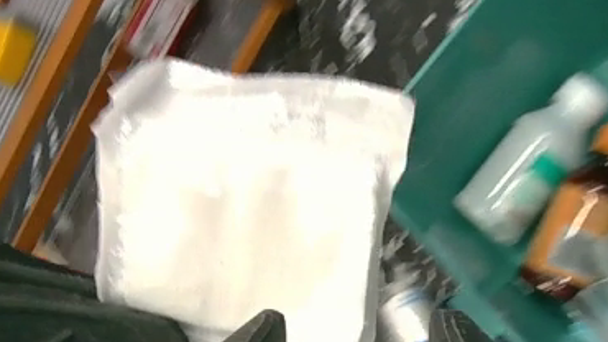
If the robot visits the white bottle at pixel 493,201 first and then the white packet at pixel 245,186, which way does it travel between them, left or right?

Left.

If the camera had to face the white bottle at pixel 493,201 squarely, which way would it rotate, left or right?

Right.

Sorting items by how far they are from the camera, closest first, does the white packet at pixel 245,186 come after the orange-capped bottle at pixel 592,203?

No.

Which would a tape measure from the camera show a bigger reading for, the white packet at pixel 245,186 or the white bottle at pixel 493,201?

The white bottle.

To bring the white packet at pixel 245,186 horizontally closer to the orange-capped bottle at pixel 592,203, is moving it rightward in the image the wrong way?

No.

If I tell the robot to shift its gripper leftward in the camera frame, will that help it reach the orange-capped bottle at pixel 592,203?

No.

